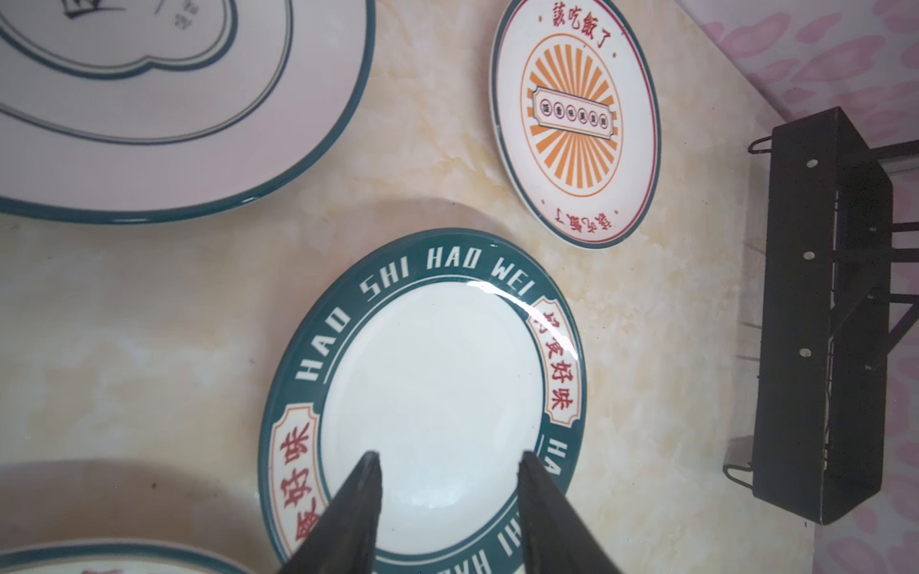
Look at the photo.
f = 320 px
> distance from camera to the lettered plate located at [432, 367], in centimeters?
19.1 cm
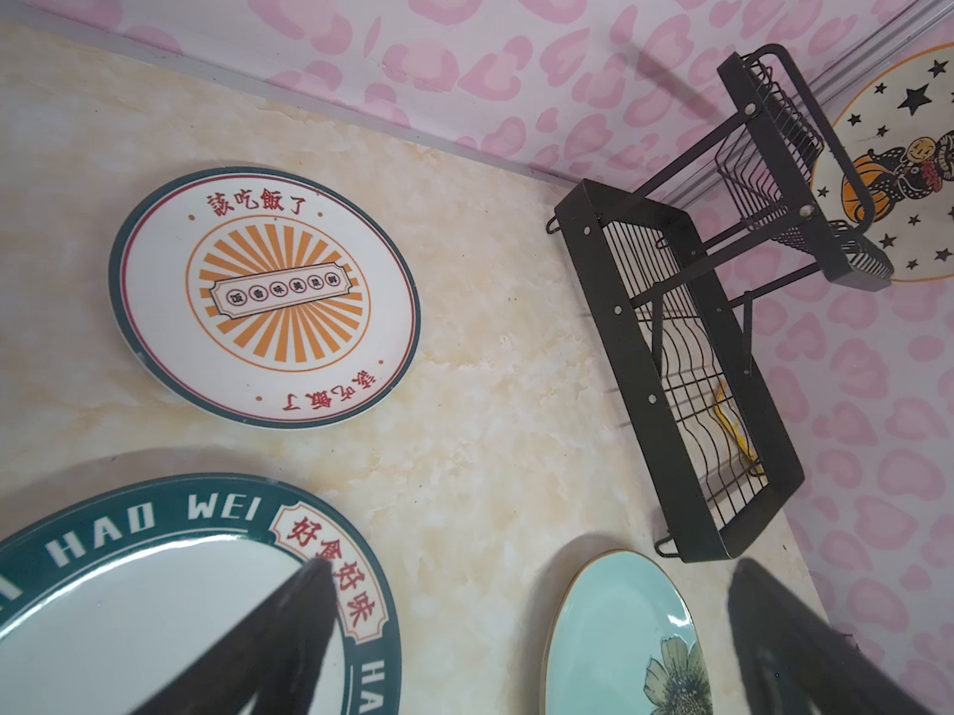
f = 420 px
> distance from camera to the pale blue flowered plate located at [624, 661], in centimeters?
35.6 cm
